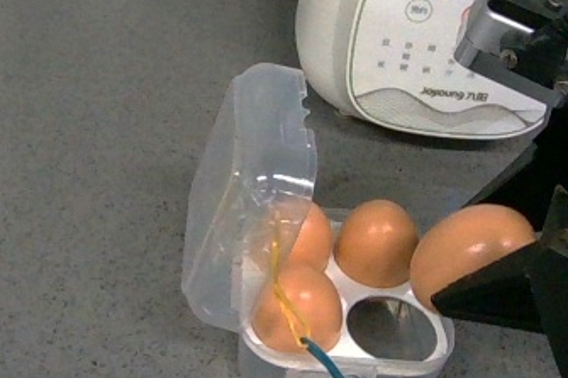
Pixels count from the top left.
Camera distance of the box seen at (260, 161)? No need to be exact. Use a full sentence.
The depth of the box seen at (260, 161) is 24 cm.
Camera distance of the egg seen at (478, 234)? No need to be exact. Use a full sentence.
The depth of the egg seen at (478, 234) is 27 cm.
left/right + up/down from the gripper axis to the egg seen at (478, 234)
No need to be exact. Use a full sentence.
The in-plane displacement from the gripper axis to the egg seen at (478, 234) amounts to 10 cm to the right and 11 cm down.
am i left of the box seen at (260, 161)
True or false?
true
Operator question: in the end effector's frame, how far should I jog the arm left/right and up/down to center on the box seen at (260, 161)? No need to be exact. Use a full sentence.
To center the box seen at (260, 161) on the tool axis, the gripper moves 1 cm to the right and 6 cm down.
